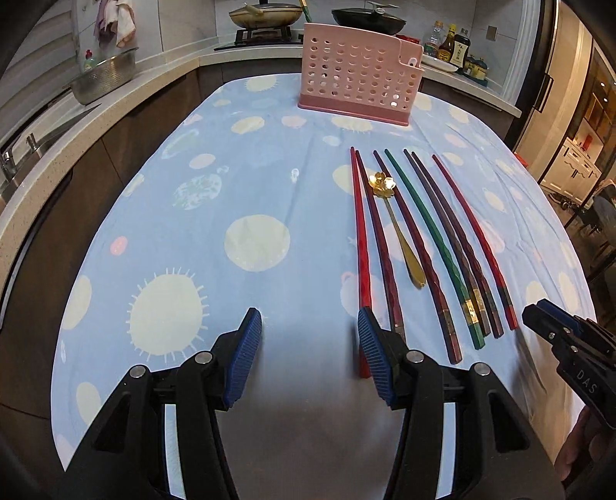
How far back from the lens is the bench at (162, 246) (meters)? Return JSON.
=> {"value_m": 0.165}
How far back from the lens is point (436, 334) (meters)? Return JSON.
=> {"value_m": 0.139}
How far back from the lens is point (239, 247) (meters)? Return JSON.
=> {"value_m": 0.168}
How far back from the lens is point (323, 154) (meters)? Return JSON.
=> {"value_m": 0.245}
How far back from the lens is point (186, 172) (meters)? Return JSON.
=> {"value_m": 0.219}
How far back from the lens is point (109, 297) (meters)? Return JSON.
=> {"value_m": 0.135}
